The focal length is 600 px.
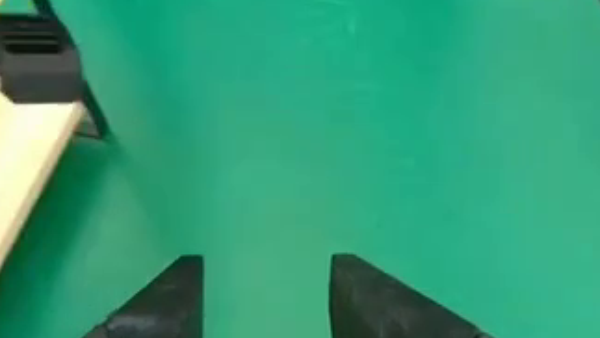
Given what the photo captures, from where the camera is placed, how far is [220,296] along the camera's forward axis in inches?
13.51

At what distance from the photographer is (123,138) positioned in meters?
0.406

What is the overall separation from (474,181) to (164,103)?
8.31 inches

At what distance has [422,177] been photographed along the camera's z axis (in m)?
0.382

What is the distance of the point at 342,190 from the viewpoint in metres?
0.379

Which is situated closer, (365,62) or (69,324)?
(69,324)

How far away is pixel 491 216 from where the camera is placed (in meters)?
0.367

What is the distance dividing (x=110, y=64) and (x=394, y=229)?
0.794 feet

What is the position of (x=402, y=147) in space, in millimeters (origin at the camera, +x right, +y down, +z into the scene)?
(62, -13, 394)

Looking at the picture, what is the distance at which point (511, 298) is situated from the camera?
1.115ft

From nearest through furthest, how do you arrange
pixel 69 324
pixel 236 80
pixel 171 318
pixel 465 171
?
pixel 171 318 < pixel 69 324 < pixel 465 171 < pixel 236 80

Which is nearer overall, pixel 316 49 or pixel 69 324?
pixel 69 324

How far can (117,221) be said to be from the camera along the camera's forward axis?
1.215 ft

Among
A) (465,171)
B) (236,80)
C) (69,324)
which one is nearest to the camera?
(69,324)

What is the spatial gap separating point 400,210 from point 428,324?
29.1 cm

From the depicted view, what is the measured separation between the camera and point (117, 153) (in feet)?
1.310

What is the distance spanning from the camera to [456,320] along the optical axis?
8.4 cm

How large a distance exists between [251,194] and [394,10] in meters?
0.184

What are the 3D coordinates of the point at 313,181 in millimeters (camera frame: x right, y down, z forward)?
(7, 8, 383)

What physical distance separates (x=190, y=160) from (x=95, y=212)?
0.231 feet

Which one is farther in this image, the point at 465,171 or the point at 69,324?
the point at 465,171

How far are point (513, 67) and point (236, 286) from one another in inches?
9.34

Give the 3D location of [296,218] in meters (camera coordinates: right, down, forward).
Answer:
(-0.004, 0.030, 0.369)
